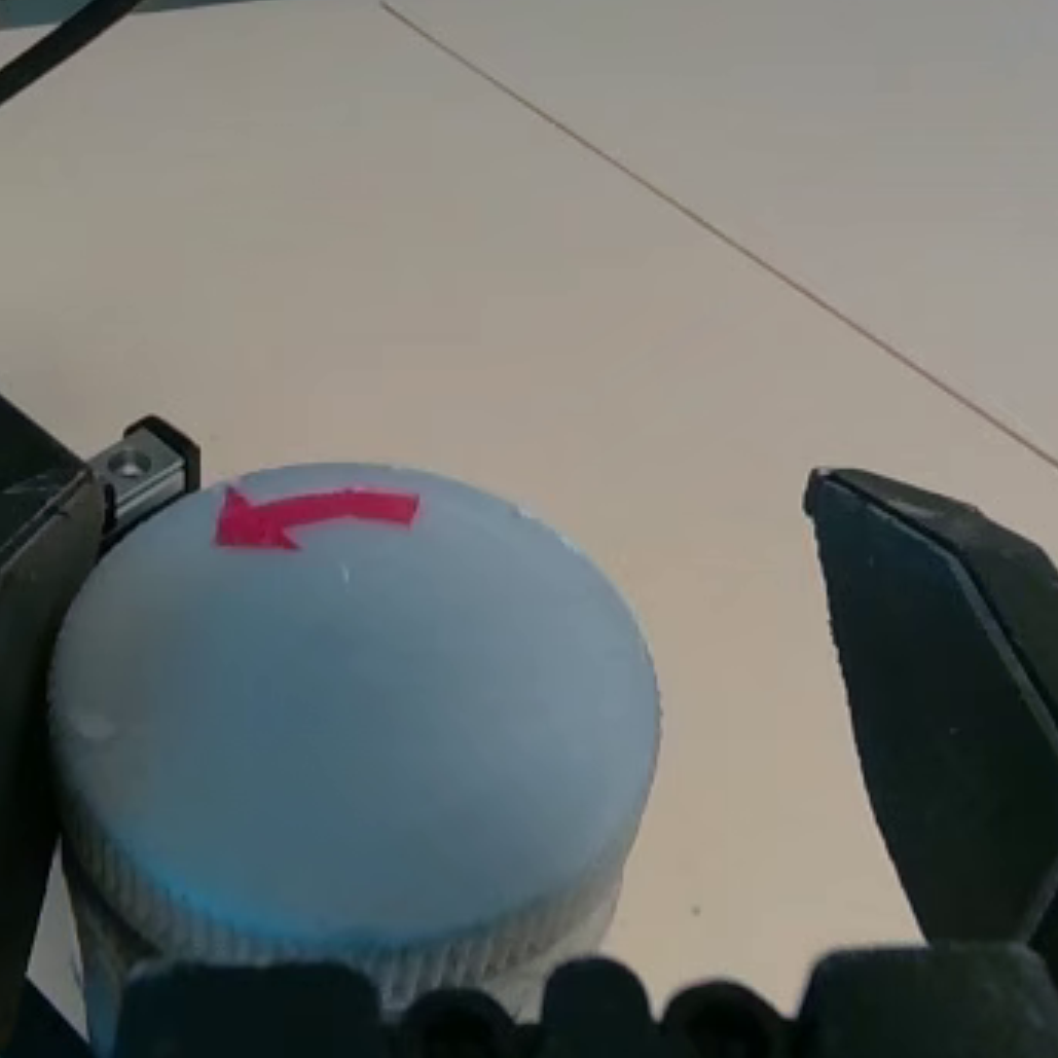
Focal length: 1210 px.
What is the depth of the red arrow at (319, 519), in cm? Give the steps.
True size ≈ 1.8 cm
Edge pixels: (217, 519), (411, 519)
Apparent size = 411 - 217 = 194 px
Depth = focal length * true size / apparent size = 1210 * 1.8 / 194 = 11.2 cm
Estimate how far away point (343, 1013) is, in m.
0.061
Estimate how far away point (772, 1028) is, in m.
0.061
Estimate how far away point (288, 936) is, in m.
0.080
